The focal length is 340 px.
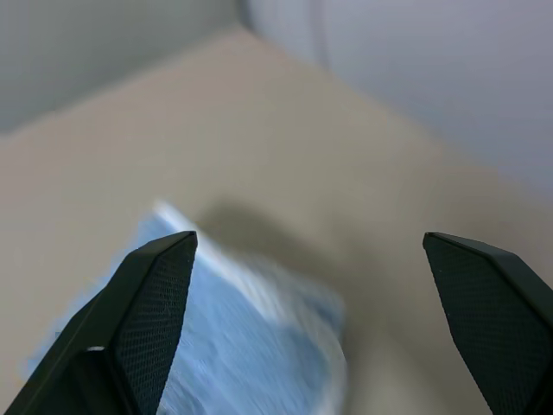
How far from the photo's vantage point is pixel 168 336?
7.9 cm

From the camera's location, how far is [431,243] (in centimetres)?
9.9

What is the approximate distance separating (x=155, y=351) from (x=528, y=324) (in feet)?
0.237

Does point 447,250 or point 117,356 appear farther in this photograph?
point 447,250

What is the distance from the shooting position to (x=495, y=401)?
7.0 centimetres

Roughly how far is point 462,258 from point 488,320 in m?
0.015

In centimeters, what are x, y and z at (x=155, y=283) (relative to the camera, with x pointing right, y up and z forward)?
(-2.4, -1.6, 7.2)

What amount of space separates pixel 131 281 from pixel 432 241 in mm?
81

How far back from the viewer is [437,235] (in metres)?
0.097

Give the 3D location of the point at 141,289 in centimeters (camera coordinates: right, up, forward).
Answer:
(-2.5, -1.6, 6.5)

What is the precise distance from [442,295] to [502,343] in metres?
0.025

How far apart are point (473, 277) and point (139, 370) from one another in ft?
0.244

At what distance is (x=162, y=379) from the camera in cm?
7.5

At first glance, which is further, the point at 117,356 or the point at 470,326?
the point at 470,326

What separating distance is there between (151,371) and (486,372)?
0.235ft

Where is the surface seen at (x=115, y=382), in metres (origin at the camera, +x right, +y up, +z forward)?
(-0.027, -0.030, 0.058)

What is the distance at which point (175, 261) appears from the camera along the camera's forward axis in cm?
8.5

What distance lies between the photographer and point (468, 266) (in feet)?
0.263

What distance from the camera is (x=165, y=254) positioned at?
78 millimetres

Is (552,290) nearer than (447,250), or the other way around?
(552,290)

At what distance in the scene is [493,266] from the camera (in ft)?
0.233
